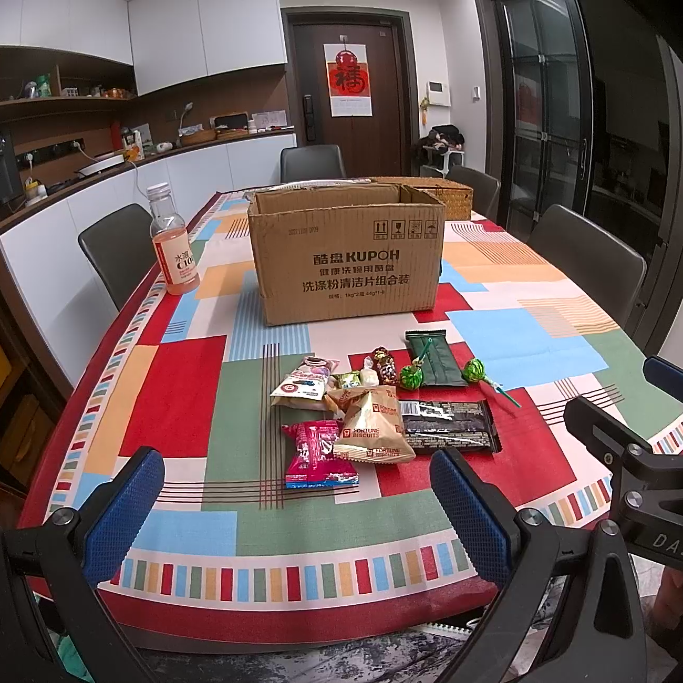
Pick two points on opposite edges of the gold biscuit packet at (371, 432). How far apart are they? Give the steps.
Real size: about 5.9 cm
Edges: (367, 386), (375, 463)
Size in pixels = sqrt((375 - 367)^2 + (463 - 386)^2) = 77 px
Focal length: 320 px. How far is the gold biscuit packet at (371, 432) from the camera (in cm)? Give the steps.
Distance = focal length * real size / size in pixels = 320 * 5.9 / 77 = 24.5 cm
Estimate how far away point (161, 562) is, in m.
0.20
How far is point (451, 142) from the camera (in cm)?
175.8
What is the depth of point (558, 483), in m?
0.20
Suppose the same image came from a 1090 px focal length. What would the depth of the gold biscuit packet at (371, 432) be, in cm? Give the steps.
Distance = focal length * real size / size in pixels = 1090 * 5.9 / 77 = 83.5 cm
